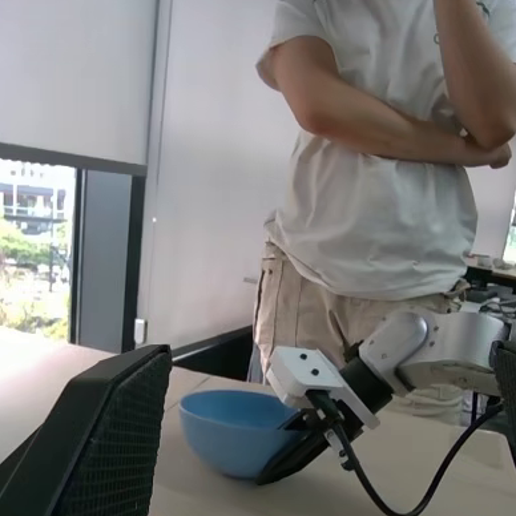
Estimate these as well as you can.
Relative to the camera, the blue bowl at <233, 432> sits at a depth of 43 centimetres.
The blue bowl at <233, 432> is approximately 10 centimetres in width.
